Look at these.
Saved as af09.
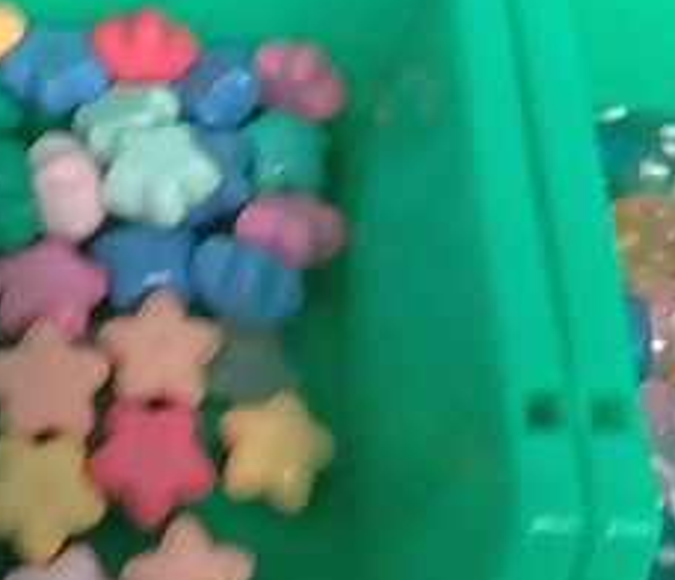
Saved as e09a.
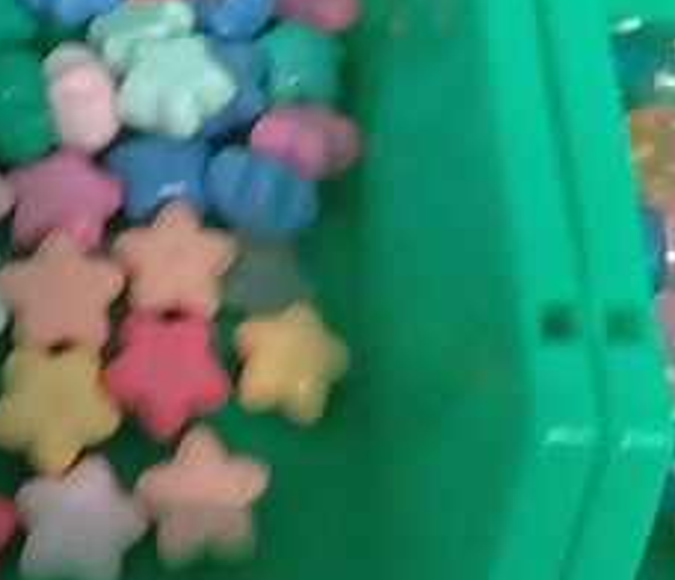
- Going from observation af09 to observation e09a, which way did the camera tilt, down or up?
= down
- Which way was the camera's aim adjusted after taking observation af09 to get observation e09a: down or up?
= down
